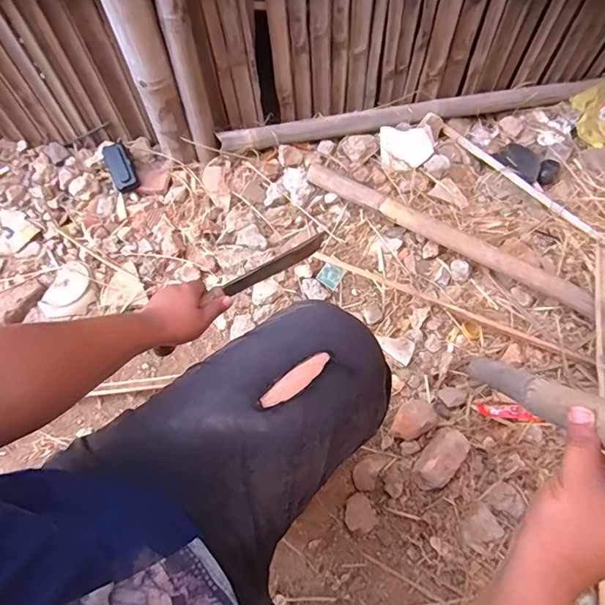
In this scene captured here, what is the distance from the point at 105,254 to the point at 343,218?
52.2cm

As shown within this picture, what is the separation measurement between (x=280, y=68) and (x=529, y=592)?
3.175 feet

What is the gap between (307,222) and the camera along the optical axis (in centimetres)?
98.8

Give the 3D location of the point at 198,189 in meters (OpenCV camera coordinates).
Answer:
(-0.236, -0.258, 1.017)

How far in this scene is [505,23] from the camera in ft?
3.187

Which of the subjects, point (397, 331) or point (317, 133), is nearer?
point (397, 331)

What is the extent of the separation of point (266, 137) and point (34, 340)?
724mm

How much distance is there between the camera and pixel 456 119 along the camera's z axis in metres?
1.115

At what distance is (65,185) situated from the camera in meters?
1.017

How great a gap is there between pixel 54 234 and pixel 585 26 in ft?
4.239

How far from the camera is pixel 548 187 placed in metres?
1.023

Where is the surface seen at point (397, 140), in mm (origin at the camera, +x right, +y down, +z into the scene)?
(215, -368, 1013)

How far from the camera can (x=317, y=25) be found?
0.883 meters

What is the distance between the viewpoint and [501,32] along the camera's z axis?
99.1 cm

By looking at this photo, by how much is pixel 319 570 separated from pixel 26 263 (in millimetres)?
839

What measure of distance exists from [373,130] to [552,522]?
0.901 metres

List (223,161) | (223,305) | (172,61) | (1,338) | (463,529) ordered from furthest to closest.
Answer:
(223,161)
(172,61)
(463,529)
(223,305)
(1,338)

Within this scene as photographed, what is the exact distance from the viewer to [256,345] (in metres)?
0.449

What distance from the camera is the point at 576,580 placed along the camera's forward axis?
0.309 meters

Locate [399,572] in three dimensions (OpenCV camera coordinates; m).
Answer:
(0.162, 0.450, 0.744)

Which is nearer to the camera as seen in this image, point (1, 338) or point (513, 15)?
point (1, 338)

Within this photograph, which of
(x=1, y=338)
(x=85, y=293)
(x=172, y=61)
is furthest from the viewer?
(x=85, y=293)

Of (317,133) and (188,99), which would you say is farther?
(317,133)
